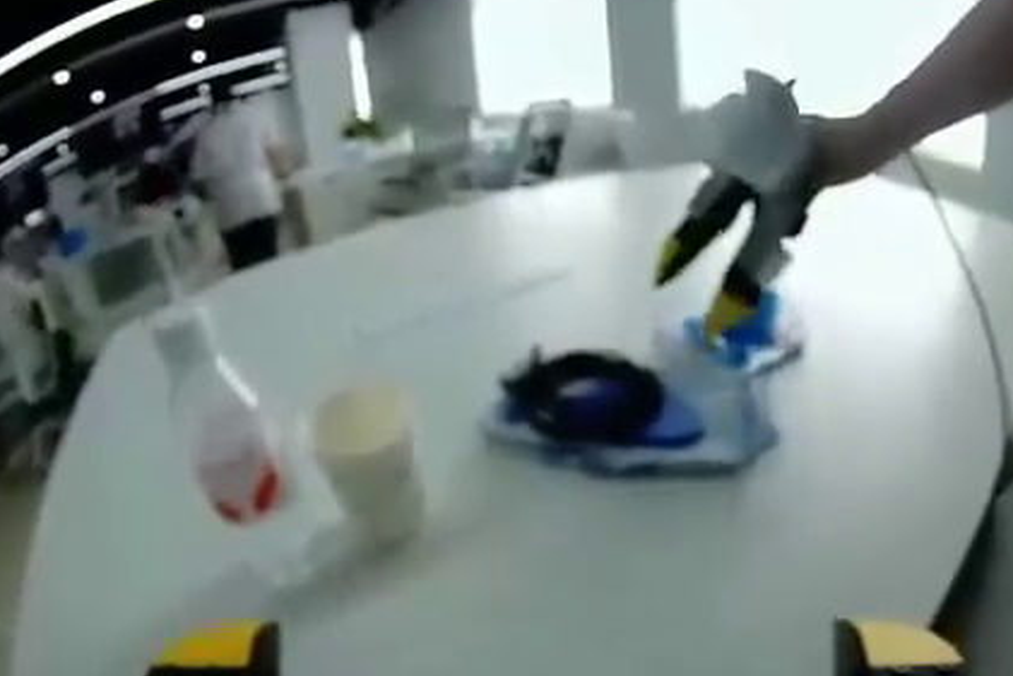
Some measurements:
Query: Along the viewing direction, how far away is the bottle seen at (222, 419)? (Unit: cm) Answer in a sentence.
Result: The distance from the camera to the bottle seen at (222, 419) is 21.4 cm.
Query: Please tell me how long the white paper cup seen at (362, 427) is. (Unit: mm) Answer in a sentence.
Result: In the real world, the longest dimension of the white paper cup seen at (362, 427) is about 97 mm.
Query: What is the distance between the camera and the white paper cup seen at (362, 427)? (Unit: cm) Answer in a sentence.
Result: The range from the camera to the white paper cup seen at (362, 427) is 28.8 cm.
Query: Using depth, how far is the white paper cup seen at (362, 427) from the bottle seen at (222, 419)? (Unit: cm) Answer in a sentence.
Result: distance from the white paper cup seen at (362, 427) to the bottle seen at (222, 419) is roughly 8.9 cm
